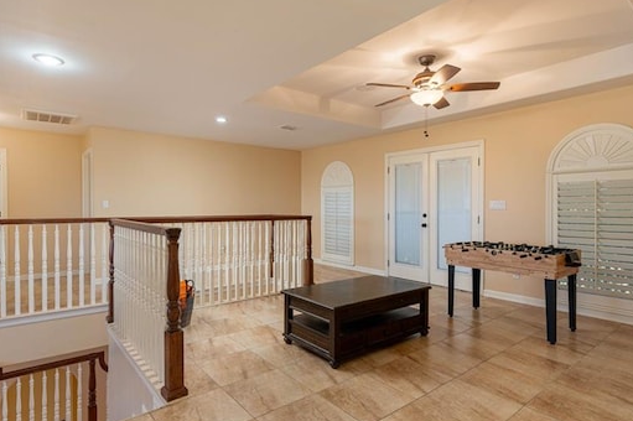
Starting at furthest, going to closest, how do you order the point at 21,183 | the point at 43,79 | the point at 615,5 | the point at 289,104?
the point at 21,183 > the point at 289,104 > the point at 43,79 > the point at 615,5

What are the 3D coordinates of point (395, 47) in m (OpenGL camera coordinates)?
(0.76, 1.56, -3.45)

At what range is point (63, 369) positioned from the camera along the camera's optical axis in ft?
15.5

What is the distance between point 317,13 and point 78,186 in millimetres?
5950

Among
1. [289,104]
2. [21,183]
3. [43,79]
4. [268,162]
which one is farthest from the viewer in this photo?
[268,162]

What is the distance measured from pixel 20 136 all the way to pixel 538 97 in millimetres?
7692

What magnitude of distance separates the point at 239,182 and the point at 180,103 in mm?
2873

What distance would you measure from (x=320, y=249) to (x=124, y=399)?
4964 mm

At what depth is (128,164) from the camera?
231 inches

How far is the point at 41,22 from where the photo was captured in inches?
97.6

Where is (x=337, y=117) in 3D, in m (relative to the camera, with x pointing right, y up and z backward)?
(0.31, 1.40, -5.37)

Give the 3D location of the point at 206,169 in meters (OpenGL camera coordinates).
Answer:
(-2.08, 0.78, -6.77)

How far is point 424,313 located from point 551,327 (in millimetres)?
1138

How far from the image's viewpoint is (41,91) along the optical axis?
3.95 metres

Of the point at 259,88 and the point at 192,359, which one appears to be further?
the point at 259,88

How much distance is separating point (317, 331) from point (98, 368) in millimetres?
3305

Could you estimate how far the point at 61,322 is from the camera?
3.95 metres

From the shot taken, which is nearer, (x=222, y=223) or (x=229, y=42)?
(x=229, y=42)

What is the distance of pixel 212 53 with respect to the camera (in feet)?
9.99

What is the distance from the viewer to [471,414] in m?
2.29

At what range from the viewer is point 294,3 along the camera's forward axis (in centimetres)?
230

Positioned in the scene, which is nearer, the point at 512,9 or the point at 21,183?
the point at 512,9

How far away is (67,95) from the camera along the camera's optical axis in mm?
4116
